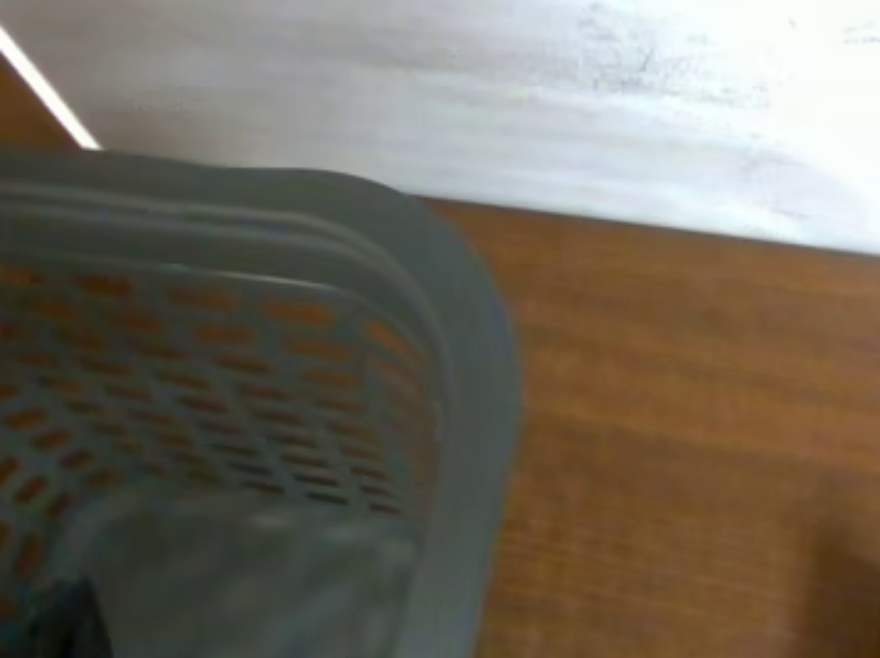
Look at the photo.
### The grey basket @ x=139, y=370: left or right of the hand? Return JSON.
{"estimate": "left"}

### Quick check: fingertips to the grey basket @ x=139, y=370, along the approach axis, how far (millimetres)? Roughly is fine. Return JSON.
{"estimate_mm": 215}

